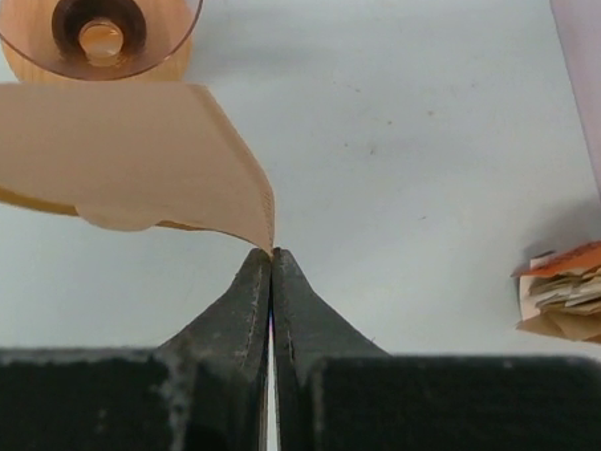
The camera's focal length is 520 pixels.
true distance the surface at x=206, y=43 to the surface at x=76, y=7: 18 centimeters.
the surface at x=133, y=39 to the surface at x=563, y=374 straight line: 35 centimeters.
front-most of the surface at x=291, y=251, the surface at x=76, y=7: The surface at x=76, y=7.
measured depth of the surface at x=206, y=43: 48 centimeters.
depth reading for the surface at x=563, y=374: 3 centimeters.
Distance (the surface at x=291, y=251, the surface at x=198, y=293): 10 centimeters.
farther object (the surface at x=133, y=39 | the surface at x=591, y=134): The surface at x=591, y=134.
the surface at x=198, y=293 distance to camera: 47 centimeters.
